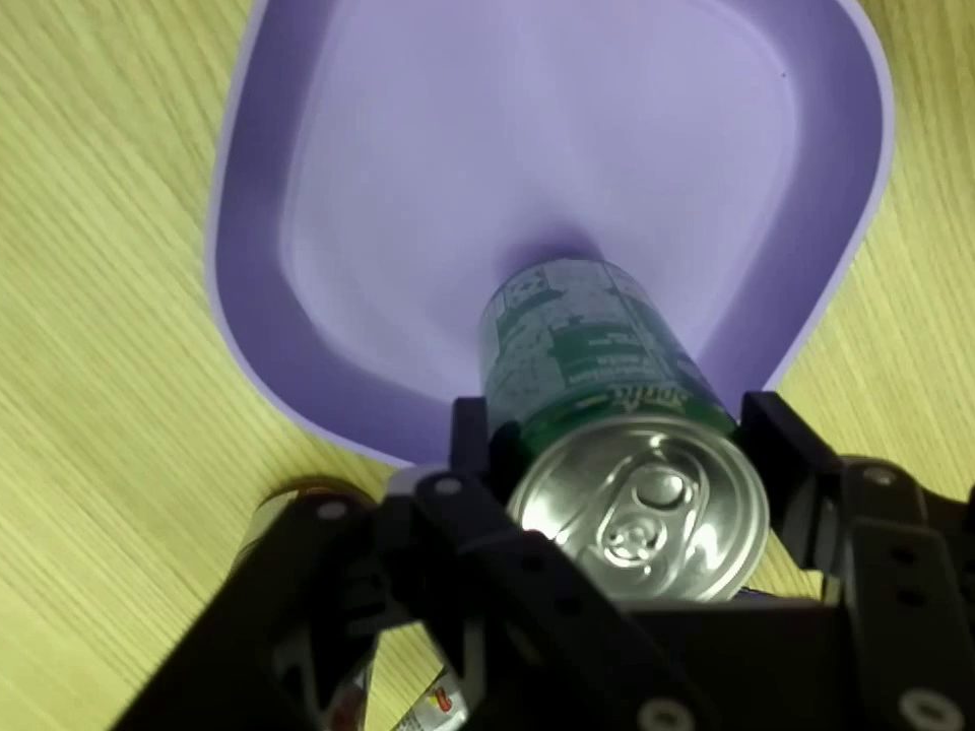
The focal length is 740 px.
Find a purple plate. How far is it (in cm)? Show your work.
Location: (467, 138)
Edges: (208, 231), (863, 231)
Size in pixels = 863 - 208 = 655 px
Real size ≈ 19.2 cm
Distance = focal length · real size / size in pixels = 740 · 19.2 / 655 = 21.7 cm
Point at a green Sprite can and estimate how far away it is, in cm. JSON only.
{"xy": [639, 488], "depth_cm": 14.6}
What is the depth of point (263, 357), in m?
0.243
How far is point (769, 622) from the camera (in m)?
0.091
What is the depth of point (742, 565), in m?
0.148
